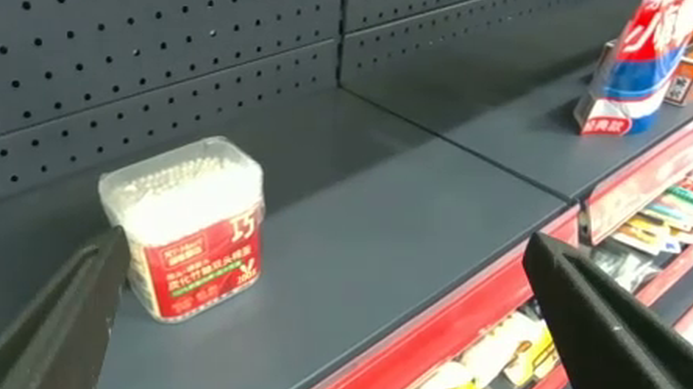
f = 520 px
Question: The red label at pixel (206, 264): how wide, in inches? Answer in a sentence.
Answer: The span of the red label at pixel (206, 264) from edge to edge is 2.8 in.

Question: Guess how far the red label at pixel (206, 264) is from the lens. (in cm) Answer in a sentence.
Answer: Relative to the camera, the red label at pixel (206, 264) sits at a depth of 32.3 cm.

